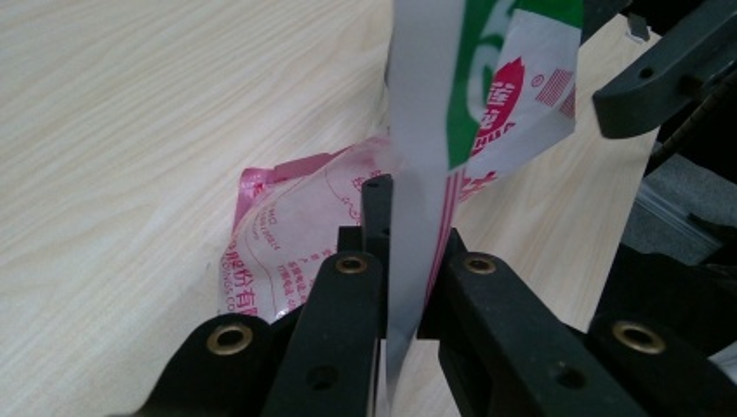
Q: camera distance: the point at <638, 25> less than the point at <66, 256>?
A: no
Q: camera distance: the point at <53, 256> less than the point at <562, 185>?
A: yes
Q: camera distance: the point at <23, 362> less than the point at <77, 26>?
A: yes
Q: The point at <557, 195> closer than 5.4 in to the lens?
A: no
